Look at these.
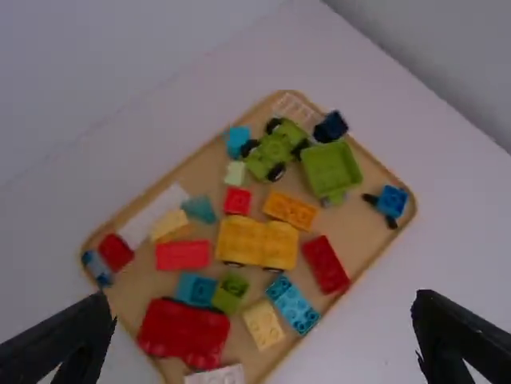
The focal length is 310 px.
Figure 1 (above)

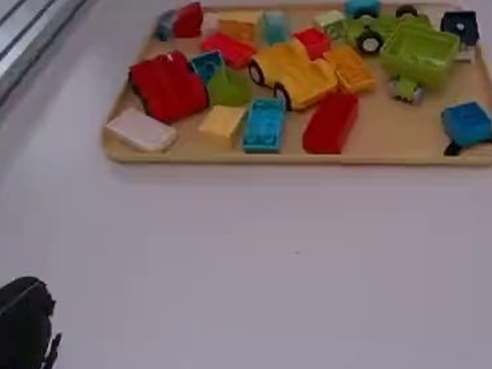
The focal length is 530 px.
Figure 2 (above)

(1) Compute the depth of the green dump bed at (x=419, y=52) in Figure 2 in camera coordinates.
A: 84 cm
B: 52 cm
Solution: B
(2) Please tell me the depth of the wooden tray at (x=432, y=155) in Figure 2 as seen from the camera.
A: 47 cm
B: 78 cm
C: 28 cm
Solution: A
